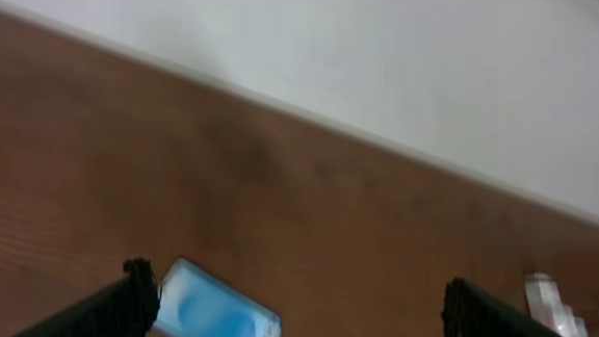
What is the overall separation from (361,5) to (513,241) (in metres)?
0.575

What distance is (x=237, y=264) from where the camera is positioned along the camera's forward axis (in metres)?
0.462

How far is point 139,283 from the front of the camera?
90 millimetres

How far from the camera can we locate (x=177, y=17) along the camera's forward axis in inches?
18.43

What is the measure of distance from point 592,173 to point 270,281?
69.6 centimetres

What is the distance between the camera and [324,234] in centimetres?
53.5

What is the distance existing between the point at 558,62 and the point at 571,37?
41 millimetres

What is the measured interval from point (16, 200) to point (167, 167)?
0.178 meters

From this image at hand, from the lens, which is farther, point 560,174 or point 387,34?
point 560,174

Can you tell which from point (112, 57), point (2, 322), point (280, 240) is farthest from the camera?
point (112, 57)

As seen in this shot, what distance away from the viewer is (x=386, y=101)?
0.565 meters

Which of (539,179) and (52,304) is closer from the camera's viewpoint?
(52,304)

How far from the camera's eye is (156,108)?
1.738 feet

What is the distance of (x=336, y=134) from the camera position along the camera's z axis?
2.120 feet

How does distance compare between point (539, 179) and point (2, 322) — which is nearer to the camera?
point (2, 322)

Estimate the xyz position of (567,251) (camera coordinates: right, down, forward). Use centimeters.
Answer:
(60.2, 18.6, 74.5)

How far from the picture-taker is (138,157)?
482 mm

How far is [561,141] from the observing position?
619 millimetres

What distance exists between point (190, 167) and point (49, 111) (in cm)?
20.4

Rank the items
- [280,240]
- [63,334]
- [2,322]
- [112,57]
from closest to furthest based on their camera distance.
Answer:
[63,334], [2,322], [280,240], [112,57]

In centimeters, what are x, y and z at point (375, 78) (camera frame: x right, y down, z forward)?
(11.9, -14.0, 52.8)

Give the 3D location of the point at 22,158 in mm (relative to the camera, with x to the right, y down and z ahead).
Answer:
(-352, -12, 426)

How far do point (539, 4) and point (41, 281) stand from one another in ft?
2.214
